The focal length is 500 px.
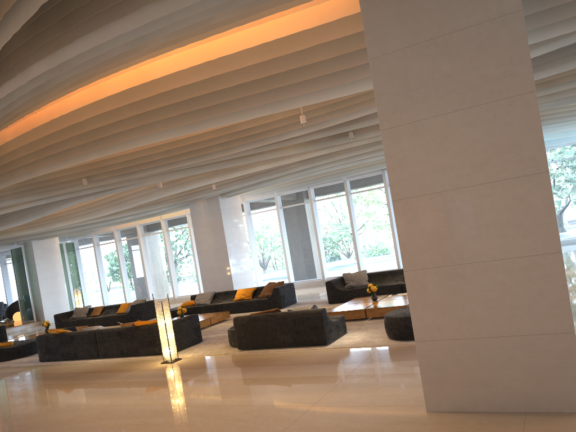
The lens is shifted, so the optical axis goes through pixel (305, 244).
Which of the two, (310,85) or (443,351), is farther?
(310,85)

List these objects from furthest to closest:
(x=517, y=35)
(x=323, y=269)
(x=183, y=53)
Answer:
(x=323, y=269), (x=183, y=53), (x=517, y=35)

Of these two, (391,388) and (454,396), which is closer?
(454,396)

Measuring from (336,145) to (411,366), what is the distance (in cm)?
625

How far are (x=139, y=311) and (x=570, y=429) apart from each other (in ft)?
44.8

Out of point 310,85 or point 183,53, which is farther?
point 310,85

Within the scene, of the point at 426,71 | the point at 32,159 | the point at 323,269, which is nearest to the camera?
the point at 426,71

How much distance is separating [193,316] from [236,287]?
6781 mm

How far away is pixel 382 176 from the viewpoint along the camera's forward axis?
53.6 feet

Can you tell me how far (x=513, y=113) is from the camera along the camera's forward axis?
153 inches

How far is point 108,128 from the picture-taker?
735 cm

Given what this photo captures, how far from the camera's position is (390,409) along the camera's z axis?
4.58m

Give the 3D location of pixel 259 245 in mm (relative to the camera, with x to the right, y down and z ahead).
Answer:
(-1730, 28, 18890)

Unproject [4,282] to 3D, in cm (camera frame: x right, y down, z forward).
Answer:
(-1538, 191, 2554)

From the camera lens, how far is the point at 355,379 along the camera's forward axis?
568cm

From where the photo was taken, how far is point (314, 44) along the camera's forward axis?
567 cm

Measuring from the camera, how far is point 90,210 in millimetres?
15644

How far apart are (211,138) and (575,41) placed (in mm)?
5778

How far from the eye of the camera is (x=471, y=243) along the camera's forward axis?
410 centimetres

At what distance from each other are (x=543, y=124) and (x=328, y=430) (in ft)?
35.8

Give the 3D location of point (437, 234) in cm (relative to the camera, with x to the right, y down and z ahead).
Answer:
(112, -8, 422)

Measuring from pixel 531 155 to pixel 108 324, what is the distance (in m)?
14.6

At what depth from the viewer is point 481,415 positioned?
4.11 m
